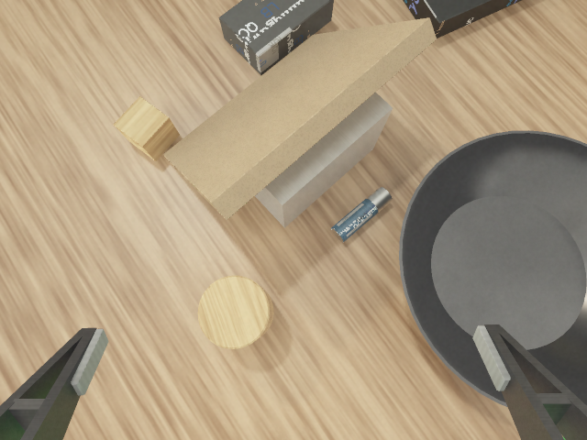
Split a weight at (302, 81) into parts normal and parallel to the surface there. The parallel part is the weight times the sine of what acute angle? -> around 47 degrees
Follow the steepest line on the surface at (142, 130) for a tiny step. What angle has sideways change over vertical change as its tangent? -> around 90 degrees
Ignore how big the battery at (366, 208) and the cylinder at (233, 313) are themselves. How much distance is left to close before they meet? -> around 0.066 m
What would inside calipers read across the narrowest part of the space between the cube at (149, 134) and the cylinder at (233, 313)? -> around 0.116 m
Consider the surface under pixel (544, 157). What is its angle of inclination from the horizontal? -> around 54 degrees
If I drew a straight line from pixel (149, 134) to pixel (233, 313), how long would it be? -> around 0.148 m
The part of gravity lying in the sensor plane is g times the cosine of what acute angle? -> around 77 degrees
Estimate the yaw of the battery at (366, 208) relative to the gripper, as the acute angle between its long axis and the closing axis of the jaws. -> around 40 degrees
